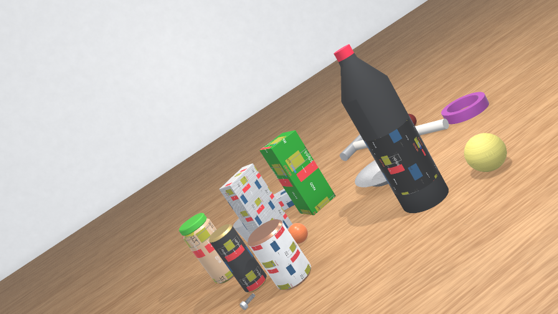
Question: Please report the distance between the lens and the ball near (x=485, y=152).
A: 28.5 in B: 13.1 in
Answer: A

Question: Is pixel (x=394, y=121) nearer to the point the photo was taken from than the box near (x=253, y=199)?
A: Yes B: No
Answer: A

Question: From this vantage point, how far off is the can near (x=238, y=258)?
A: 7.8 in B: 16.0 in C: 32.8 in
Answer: C

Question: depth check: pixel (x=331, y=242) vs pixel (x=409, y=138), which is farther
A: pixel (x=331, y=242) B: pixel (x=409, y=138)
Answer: A

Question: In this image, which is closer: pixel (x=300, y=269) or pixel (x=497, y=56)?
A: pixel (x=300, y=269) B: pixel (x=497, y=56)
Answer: A

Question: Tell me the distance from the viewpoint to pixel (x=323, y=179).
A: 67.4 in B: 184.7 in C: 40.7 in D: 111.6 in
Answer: C

